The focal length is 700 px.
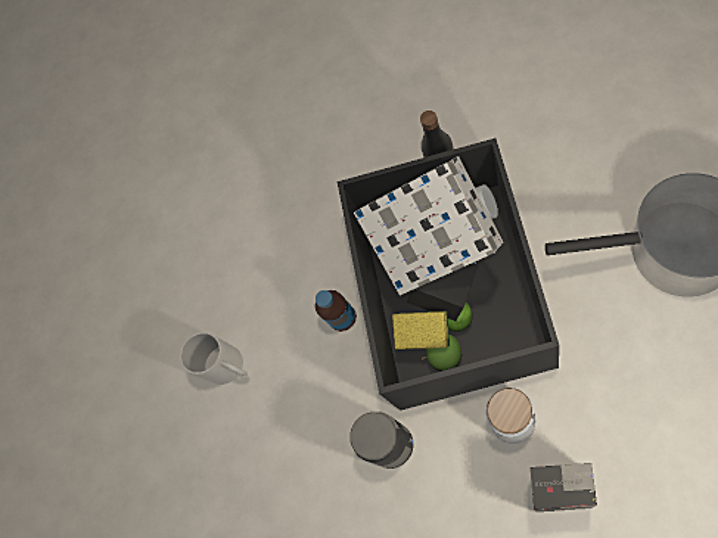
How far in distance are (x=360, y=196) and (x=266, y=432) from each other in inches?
18.63

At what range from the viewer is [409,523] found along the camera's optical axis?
121.7 centimetres

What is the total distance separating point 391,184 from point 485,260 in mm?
234

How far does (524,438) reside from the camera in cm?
117.9

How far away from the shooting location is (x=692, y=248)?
4.086 feet

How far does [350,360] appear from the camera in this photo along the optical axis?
53.05 inches

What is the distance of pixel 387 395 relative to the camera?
1.157 meters

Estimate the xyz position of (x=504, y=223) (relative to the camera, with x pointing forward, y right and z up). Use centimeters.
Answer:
(136.0, 28.8, 9.0)

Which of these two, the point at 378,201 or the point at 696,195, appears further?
the point at 696,195

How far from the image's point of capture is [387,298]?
1369 mm

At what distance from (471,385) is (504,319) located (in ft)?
0.507

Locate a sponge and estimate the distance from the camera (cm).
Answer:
(420, 330), 122.4 cm

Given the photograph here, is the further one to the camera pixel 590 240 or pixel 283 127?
pixel 283 127

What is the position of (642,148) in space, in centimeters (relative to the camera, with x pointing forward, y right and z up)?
(134.4, 56.7, 24.4)

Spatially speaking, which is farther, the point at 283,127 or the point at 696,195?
the point at 283,127

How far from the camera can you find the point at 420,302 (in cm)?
123.7

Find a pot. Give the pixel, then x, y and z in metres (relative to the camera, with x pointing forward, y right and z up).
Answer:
(683,235), at (1.258, 0.613, 0.064)

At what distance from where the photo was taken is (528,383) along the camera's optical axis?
1244 mm

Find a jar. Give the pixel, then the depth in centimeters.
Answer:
(510, 414), 111.2 centimeters

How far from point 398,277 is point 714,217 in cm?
62.1

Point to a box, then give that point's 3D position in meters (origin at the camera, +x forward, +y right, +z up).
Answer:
[429,227], at (1.131, 0.115, 0.067)
